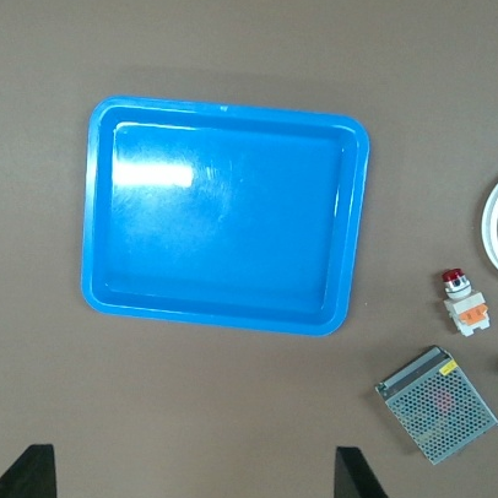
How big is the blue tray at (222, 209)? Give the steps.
True size ≈ 32.8 cm
Opposite edges: (86, 201), (356, 228)
Size in pixels = √((356 - 86)² + (228 - 201)²) = 271 px
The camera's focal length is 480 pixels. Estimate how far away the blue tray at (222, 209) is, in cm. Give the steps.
Depth = focal length · true size / size in pixels = 480 · 32.8 / 271 = 58.1 cm
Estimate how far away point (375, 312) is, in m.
0.61
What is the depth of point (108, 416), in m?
0.65
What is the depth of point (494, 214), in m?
0.57
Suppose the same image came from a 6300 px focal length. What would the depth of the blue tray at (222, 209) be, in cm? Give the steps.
Depth = focal length · true size / size in pixels = 6300 · 32.8 / 271 = 762.5 cm
